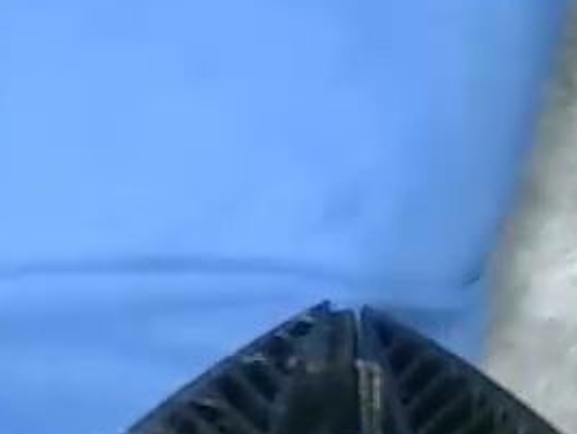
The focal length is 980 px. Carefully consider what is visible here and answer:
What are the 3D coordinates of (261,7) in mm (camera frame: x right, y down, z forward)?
(-3, -25, 120)

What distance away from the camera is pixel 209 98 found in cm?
12.8

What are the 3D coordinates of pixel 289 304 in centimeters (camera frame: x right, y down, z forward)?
(0.0, 1.3, 14.2)

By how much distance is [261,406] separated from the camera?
111 millimetres

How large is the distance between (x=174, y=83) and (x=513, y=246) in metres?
0.052

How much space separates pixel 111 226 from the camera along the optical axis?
142 millimetres

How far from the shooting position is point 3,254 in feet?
0.484

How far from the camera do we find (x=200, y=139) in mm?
132

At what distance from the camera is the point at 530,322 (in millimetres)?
145

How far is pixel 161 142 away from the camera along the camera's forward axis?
0.437ft

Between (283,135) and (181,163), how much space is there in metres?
0.015

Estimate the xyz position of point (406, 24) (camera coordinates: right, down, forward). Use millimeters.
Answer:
(14, -23, 117)

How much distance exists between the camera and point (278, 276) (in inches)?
5.51

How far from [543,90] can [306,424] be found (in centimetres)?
5.1

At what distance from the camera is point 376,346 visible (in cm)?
12.3
